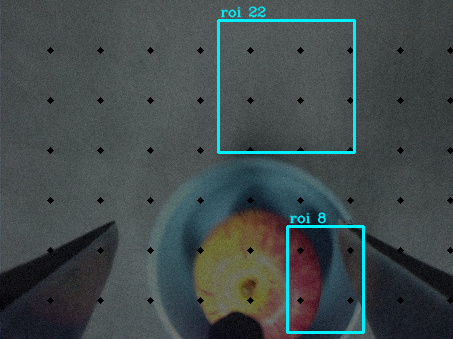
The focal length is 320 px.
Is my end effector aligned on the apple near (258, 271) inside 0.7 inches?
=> No.
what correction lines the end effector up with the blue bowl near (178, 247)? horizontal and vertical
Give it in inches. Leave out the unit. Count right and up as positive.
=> -1.4, -2.0
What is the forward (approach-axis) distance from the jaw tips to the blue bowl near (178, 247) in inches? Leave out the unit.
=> 2.4
